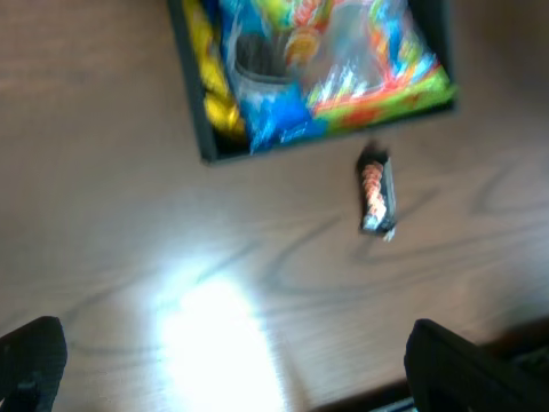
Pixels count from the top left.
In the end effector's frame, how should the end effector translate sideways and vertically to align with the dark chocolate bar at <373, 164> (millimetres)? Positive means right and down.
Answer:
131, 44
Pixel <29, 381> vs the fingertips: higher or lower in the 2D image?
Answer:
lower
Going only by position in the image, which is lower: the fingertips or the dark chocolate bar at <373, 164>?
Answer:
the fingertips
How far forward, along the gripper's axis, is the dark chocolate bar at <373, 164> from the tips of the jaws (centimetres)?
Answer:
26
